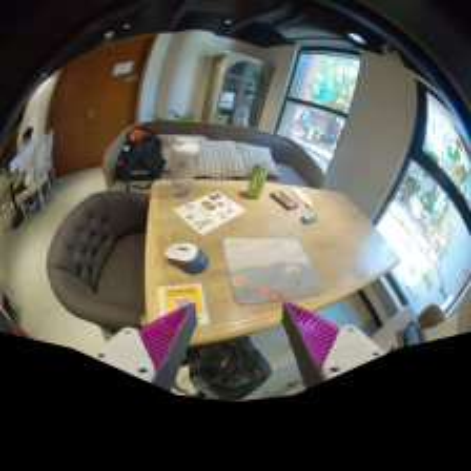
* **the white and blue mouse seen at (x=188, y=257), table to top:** 4 centimeters
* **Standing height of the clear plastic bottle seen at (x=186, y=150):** 21 centimeters
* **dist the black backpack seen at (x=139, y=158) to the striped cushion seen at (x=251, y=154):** 95 centimeters
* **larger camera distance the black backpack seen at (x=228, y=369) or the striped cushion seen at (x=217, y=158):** the striped cushion
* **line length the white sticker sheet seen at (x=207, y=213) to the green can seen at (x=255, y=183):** 23 centimeters
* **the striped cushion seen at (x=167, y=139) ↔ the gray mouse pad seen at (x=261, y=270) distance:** 145 centimeters
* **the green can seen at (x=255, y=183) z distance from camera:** 70 centimeters
